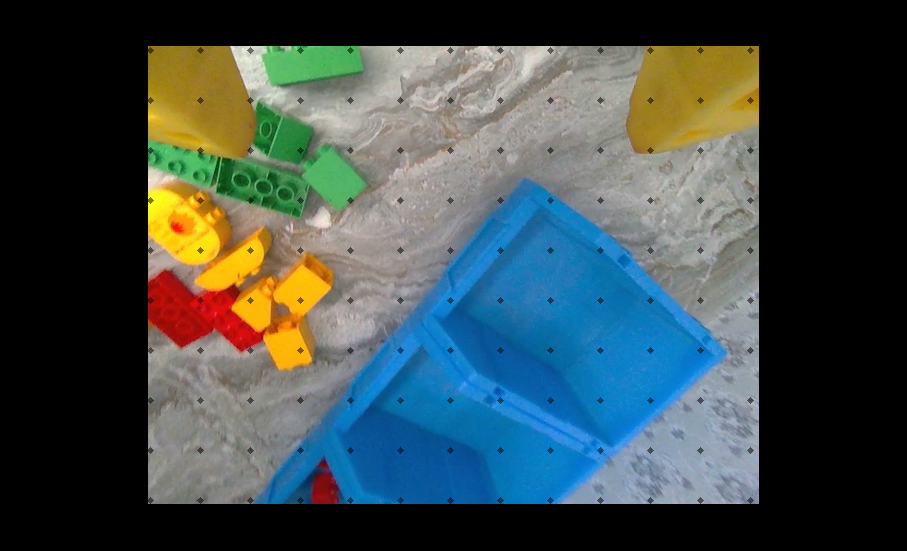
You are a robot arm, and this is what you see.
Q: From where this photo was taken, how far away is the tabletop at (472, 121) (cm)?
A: Roughly 31.9 cm.
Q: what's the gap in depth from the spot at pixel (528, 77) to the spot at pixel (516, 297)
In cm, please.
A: Looks like 8.7 cm.
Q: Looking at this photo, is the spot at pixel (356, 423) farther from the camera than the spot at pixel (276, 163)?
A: yes
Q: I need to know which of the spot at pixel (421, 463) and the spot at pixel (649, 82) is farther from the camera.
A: That would be the spot at pixel (421, 463).
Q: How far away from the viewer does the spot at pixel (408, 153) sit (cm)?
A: Roughly 31.9 cm from the viewpoint.
